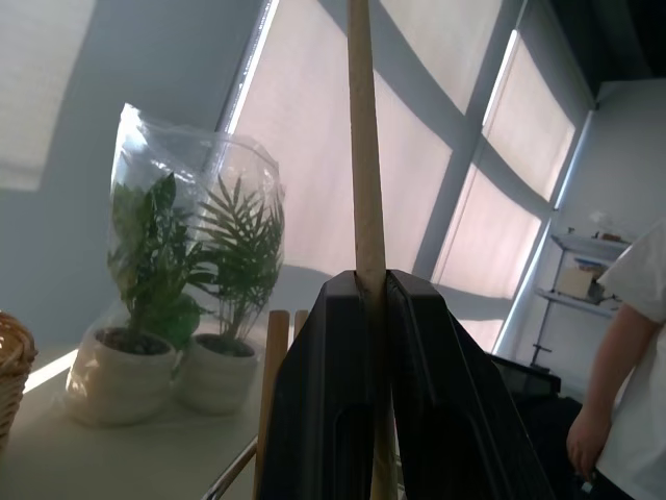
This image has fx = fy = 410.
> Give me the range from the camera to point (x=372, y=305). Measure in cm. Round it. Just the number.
9
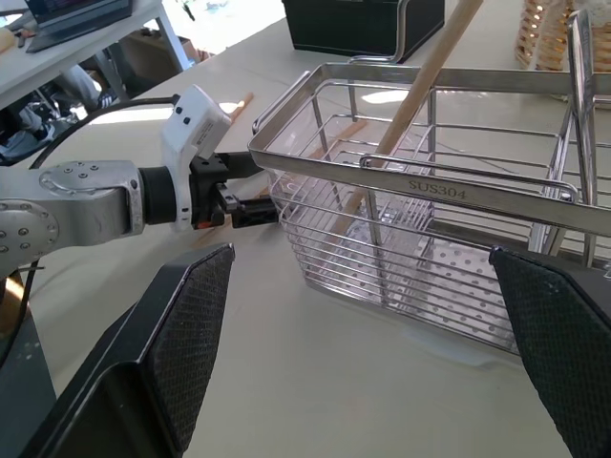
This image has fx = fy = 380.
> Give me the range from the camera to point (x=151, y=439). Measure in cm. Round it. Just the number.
6
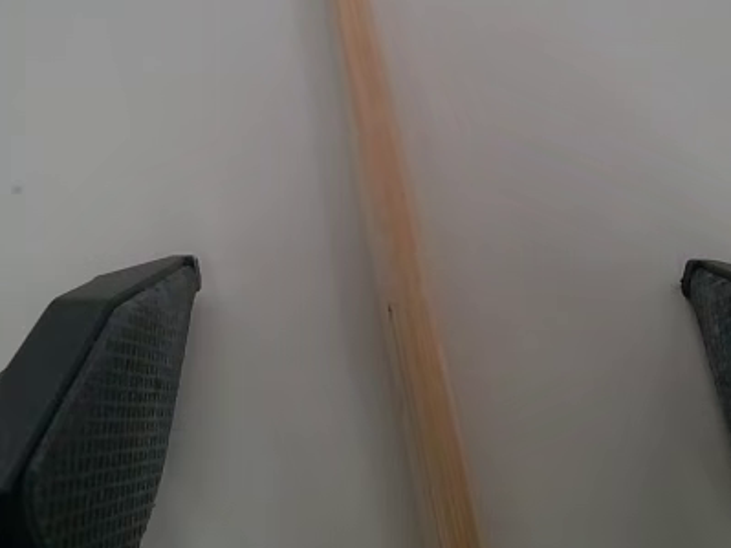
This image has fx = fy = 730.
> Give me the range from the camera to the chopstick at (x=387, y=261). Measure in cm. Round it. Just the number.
10
